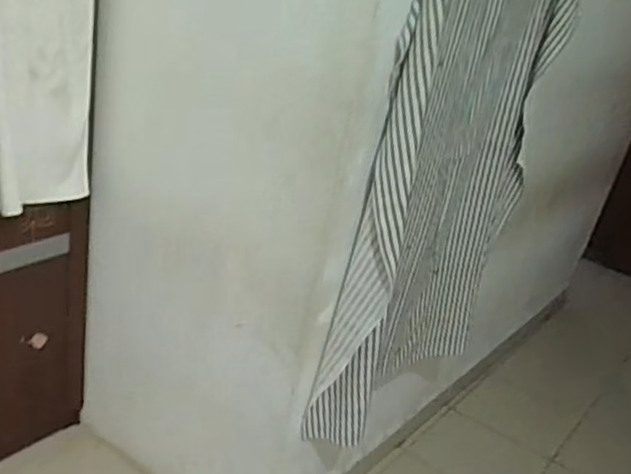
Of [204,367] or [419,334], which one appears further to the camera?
[419,334]

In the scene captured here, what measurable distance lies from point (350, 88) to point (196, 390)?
87.9cm

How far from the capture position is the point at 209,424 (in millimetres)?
1697

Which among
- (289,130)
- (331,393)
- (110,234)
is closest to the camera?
(289,130)

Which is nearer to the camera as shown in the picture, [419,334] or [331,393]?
[331,393]

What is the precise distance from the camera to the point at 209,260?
1615 millimetres

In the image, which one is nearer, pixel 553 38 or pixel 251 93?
pixel 251 93

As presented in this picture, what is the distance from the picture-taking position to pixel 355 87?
1.30m

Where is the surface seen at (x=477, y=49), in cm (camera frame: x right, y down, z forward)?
(32.8, -39.2, 155.9)

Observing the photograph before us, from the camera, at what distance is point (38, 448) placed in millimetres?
1908

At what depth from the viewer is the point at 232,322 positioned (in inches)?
62.10

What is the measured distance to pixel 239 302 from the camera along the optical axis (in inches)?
61.23

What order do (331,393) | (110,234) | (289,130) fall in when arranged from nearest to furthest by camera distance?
(289,130)
(331,393)
(110,234)

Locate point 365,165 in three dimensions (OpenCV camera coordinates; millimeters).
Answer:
(89, -139, 1419)

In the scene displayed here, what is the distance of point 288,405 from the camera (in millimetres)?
1547

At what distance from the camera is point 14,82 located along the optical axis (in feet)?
4.83

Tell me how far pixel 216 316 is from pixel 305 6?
0.72 m

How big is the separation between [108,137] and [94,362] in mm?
711

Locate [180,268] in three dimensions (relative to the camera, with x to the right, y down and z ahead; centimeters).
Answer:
(-35.5, 8.4, 167.8)

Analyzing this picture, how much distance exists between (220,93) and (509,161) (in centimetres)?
75.6

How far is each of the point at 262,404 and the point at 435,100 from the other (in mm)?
810

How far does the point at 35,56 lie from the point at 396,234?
36.62 inches

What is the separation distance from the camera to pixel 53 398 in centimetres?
192.3
